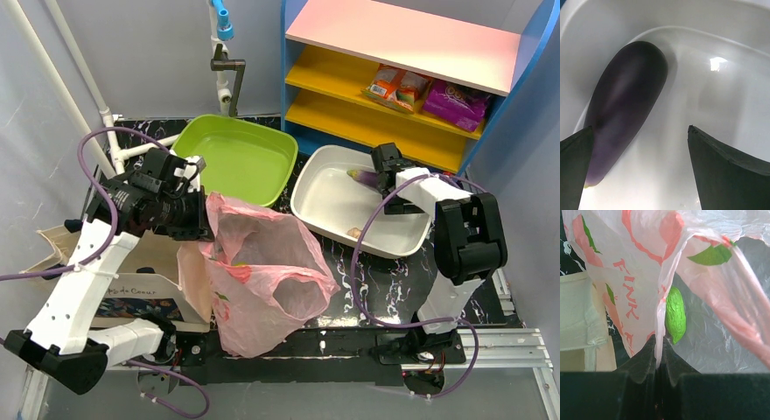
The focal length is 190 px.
how far away is point [616, 30] from the camera in this shot 14.0 centimeters.
Work out how far point [716, 74] is from point [677, 153]. 8.2 centimeters.
Is point [768, 58] further back in the scene than point [677, 153]? No.
What is the true 3D distance from point [616, 30] to the glossy dark-purple eggplant at [625, 100]? 5.3 centimeters.
how far away is the glossy dark-purple eggplant at [625, 100] from the camera in this shot 14.5 centimeters.
